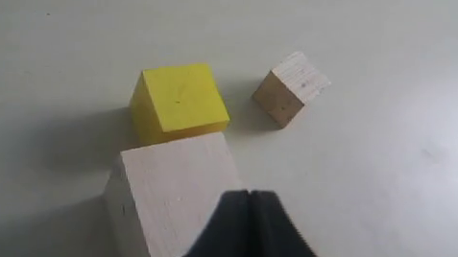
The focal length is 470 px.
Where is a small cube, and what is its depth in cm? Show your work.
Pixel: (294, 82)
Edge pixels: (265, 110), (312, 65)
Span in pixels = √((312 − 265)² + (110 − 65)²) = 65 px
True span ≈ 6.6 cm
Depth = focal length × true span / span in pixels = 470 × 6.6 / 65 = 47.7 cm
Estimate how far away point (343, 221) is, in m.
0.46
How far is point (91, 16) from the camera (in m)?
0.47
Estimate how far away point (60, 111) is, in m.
0.41
